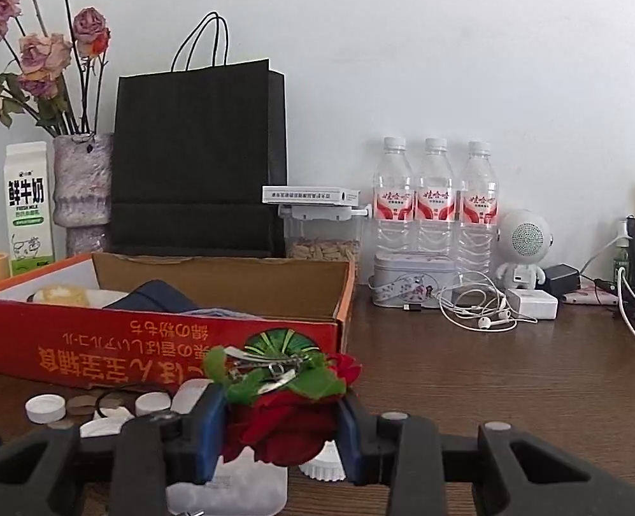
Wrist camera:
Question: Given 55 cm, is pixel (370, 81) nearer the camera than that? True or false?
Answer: false

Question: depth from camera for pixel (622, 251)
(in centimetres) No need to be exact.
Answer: 64 cm

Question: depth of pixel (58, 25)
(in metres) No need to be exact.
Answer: 0.74 m

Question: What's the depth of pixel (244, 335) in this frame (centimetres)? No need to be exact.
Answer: 30 cm

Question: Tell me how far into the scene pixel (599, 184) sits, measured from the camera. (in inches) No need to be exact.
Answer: 26 in

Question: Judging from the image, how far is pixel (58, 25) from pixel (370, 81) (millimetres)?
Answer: 606 mm

